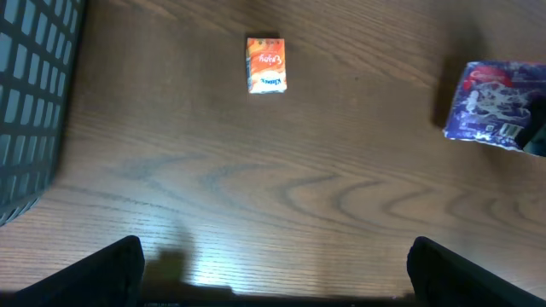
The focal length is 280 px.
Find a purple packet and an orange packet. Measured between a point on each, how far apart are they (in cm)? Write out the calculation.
Purple packet: at (501, 85), depth ≈ 39.0 cm
Orange packet: at (266, 68), depth ≈ 38.9 cm
Gap across the image ≈ 33.4 cm
Depth gap = 39.0 - 38.9 = 0.1 cm
Distance = √(gap across the image² + depth gap²) = √(33.4² + 0.1²) = 33.4 cm
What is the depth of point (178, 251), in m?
0.395
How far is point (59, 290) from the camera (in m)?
0.061
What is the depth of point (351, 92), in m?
0.460
